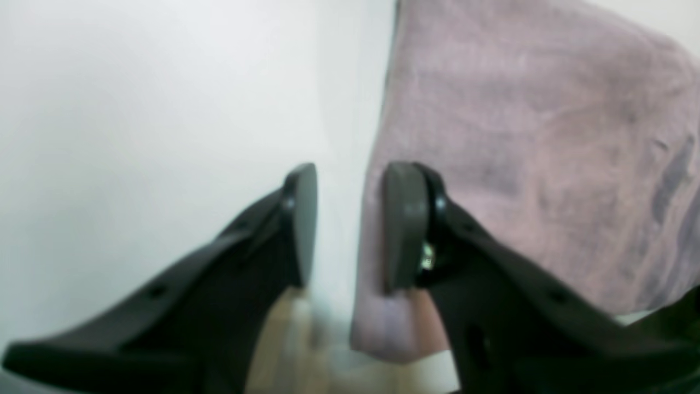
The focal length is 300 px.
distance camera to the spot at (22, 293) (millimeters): 88
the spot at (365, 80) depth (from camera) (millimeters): 114
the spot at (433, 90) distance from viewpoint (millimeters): 124
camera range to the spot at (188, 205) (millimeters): 100
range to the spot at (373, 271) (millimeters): 122
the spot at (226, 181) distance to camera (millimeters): 102
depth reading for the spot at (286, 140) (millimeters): 107
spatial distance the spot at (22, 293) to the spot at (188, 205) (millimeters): 54
